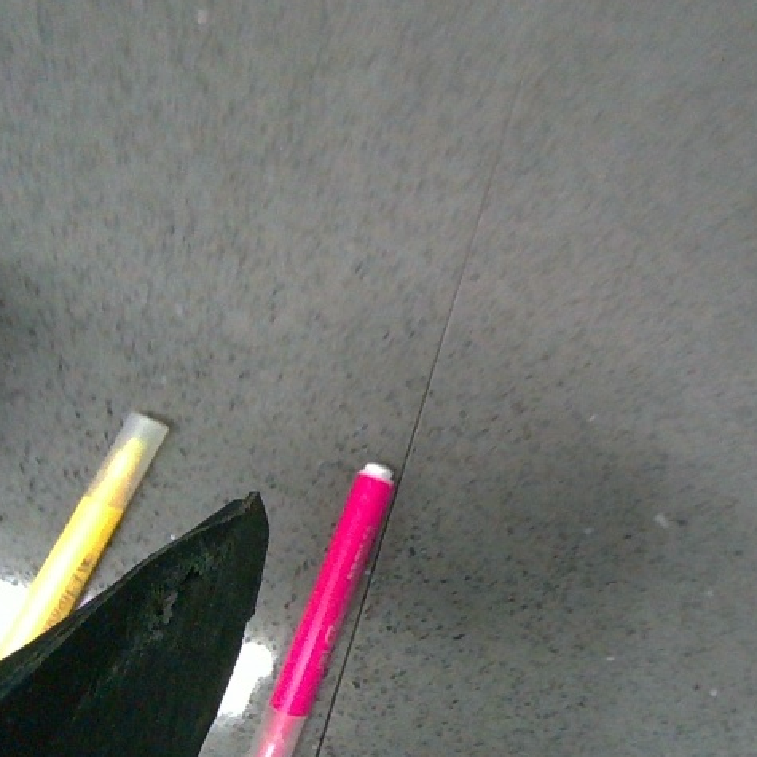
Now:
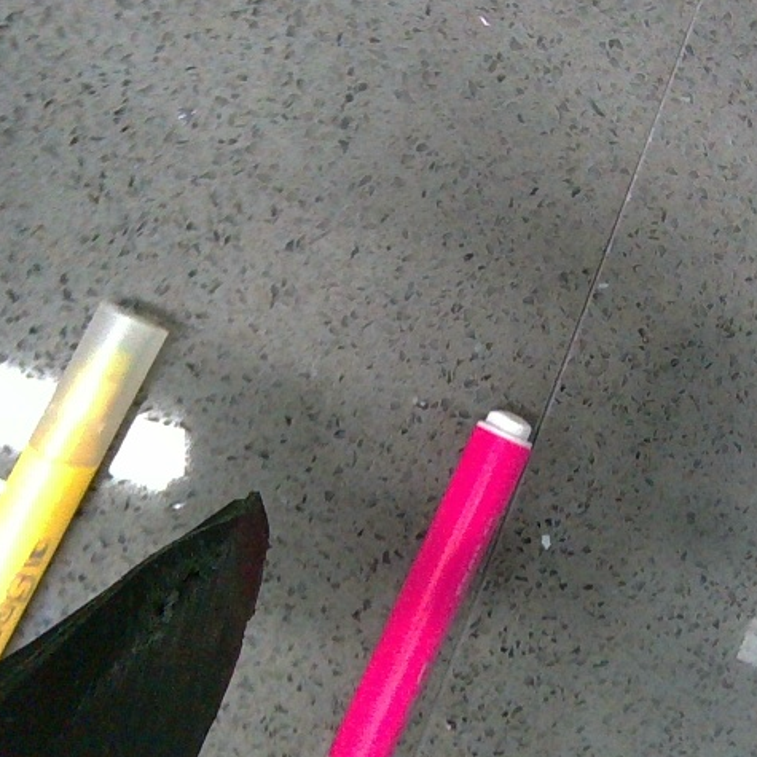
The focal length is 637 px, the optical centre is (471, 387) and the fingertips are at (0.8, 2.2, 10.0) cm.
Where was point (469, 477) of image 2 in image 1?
[354, 504]
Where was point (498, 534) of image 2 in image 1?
[378, 546]
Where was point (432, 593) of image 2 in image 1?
[334, 584]
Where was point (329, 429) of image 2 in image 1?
[266, 483]
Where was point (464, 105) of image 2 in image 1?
[341, 291]
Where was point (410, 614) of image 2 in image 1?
[319, 598]
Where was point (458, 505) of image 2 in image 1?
[348, 524]
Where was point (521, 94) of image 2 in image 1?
[375, 282]
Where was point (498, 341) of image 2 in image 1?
[370, 424]
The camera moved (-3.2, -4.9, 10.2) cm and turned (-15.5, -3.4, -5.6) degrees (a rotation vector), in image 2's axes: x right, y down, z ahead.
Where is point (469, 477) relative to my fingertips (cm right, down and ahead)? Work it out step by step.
Same point in image 1: (354, 504)
Lens distortion: small
Without the rotation = (354, 504) rotated by (15.5, 3.4, 5.6) degrees = (392, 320)
Shift in y = 320 - 477 = -157 px
Pixels from centre = 320 - 387 = -67 px
Depth = (focal length * move down - pixels from centre * move ahead) / shift = (637 * (-4.9) - (-67) * 10.2) / (-157) = (-3121.3 - (-683.4)) / (-157) = -2437.9 / (-157) = 15.5 cm
Right of the camera = (x - centre x) * depth / focal length = (469 - 471) * 15.5 / 637 = 0.0 cm
Down from the camera = (y - centre y) * depth / focal length = (477 - 387) * 15.5 / 637 = 2.2 cm
Offset = (right, down, depth) - fingertips = (0.0, 2.2, 15.5) - (0.8, 2.2, 10.0) = (-0.8, 0.0, 5.5) cm
Would closing now pinch that exact spot? no
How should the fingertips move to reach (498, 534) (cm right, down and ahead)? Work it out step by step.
Same point in image 1: (378, 546)
Lens distortion: small
Without the rotation = (378, 546) rotated by (15.5, 3.4, 5.6) degrees = (412, 363)
Shift in y = 363 - 534 = -171 px
Pixels from centre = 363 - 387 = -24 px
Depth = (focal length * move down - pixels from centre * move ahead) / shift = (637 * (-4.9) - (-24) * 10.2) / (-171) = (-3121.3 - (-244.8)) / (-171) = -2876.5 / (-171) = 16.8 cm
Right of the camera = (x - centre x) * depth / focal length = (498 - 471) * 16.8 / 637 = 0.7 cm
Down from the camera = (y - centre y) * depth / focal length = (534 - 387) * 16.8 / 637 = 3.9 cm
Offset = (right, down, depth) - fingertips = (0.7, 3.9, 16.8) - (0.8, 2.2, 10.0) = (-0.1, 1.7, 6.8) cm
Would closing now pinch that exact spot? no
